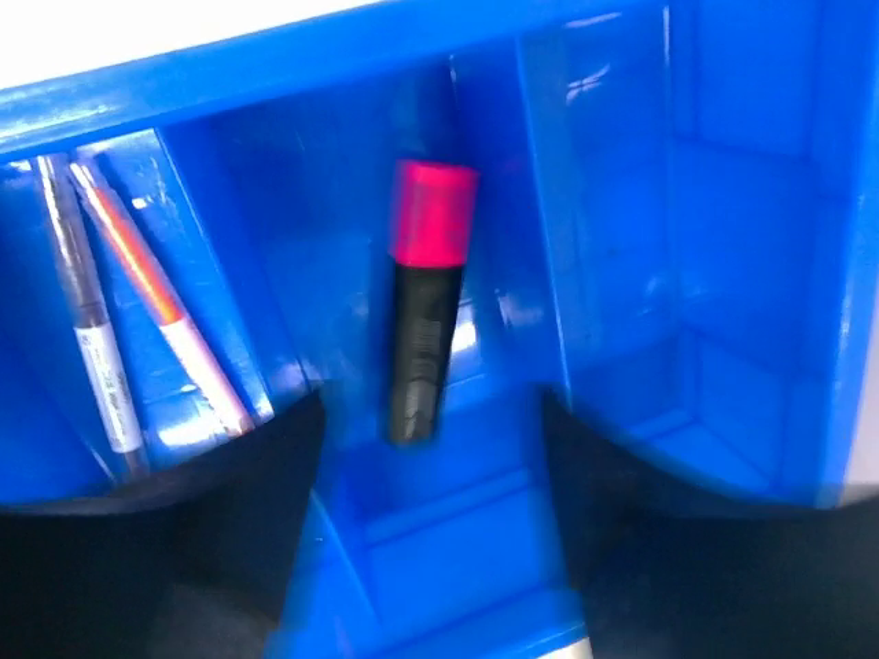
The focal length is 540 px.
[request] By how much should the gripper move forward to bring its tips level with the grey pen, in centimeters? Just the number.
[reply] 3.6
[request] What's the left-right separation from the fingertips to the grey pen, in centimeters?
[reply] left: 10.8
